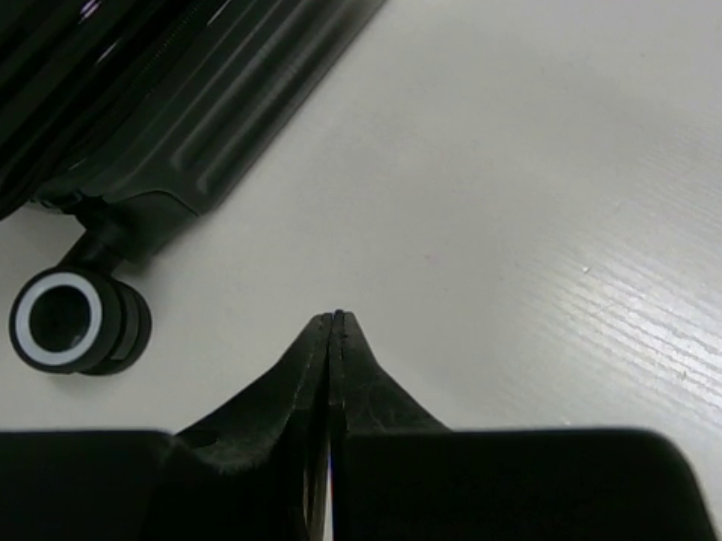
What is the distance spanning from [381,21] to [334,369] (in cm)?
31.8

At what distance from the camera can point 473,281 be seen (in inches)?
12.31

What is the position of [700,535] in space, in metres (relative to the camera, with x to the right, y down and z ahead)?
(0.017, 0.014, 0.031)

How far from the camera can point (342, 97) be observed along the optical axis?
0.362 meters

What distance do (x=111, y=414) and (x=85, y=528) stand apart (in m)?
0.340

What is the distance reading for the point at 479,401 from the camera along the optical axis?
297 millimetres

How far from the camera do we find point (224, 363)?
0.331 m

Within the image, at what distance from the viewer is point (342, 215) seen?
341 millimetres

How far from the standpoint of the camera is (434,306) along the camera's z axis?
313 mm

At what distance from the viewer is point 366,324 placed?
31.8cm

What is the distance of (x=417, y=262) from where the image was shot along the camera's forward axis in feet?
1.055

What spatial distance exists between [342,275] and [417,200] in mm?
59

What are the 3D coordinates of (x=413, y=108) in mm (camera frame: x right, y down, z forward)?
(31, -96, 349)

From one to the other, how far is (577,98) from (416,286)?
0.138m

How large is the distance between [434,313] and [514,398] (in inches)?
2.26

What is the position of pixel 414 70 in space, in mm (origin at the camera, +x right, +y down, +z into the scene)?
(32, -120, 355)

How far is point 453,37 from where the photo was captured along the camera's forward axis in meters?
0.356

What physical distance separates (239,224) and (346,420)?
0.933 feet
